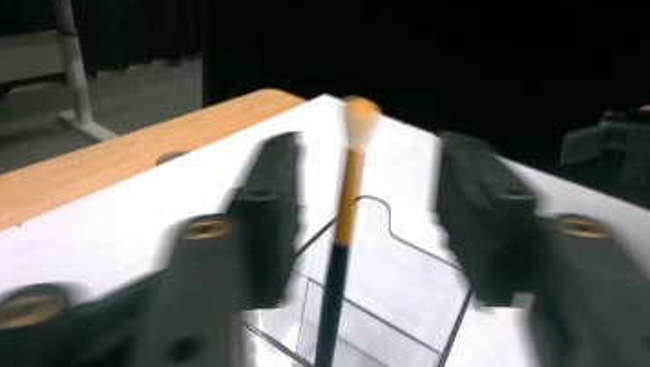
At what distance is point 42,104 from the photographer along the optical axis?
1812 millimetres

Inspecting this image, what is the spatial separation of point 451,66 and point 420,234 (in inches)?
23.04

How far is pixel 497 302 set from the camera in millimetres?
85

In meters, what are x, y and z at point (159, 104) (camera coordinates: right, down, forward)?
(-0.817, -0.390, 1.994)

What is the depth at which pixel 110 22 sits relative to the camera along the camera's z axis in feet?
6.858

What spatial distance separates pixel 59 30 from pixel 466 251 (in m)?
1.756

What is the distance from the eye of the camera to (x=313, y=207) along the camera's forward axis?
13.73 inches

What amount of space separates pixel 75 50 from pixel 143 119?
16.22 inches

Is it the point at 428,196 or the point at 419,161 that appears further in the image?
the point at 419,161

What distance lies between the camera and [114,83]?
2.126m

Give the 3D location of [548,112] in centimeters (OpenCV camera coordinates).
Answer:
(41.9, -13.4, 72.1)

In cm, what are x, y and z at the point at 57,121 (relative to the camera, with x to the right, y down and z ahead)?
(-112.5, -26.2, 170.5)

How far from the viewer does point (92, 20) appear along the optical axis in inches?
79.24

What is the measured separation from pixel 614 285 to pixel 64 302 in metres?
0.085

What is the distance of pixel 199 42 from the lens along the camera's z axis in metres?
2.578

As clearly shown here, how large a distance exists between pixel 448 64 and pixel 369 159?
48.8 cm

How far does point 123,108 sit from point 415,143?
178.1cm

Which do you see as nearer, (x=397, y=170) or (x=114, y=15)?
(x=397, y=170)

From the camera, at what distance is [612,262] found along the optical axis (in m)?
0.063

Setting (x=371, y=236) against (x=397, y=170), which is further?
(x=397, y=170)

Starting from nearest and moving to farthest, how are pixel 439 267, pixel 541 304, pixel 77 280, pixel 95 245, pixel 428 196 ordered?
pixel 541 304, pixel 439 267, pixel 77 280, pixel 95 245, pixel 428 196

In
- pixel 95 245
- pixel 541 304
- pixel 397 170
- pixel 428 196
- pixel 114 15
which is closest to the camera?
pixel 541 304

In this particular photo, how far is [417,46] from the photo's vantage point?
854 millimetres
